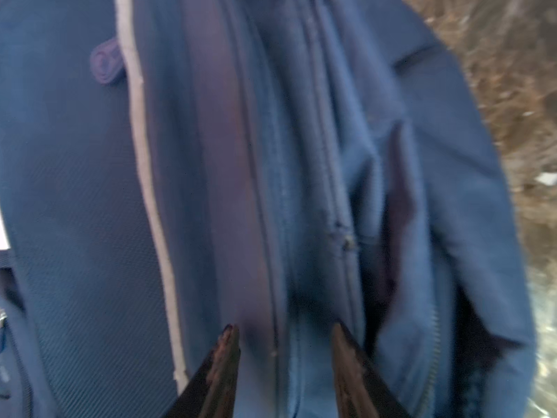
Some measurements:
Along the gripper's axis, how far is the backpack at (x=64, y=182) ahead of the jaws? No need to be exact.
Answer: I'd say 6 centimeters.
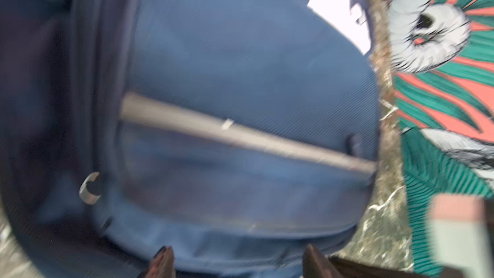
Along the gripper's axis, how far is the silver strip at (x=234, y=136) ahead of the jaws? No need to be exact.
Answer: I'd say 6 centimeters.
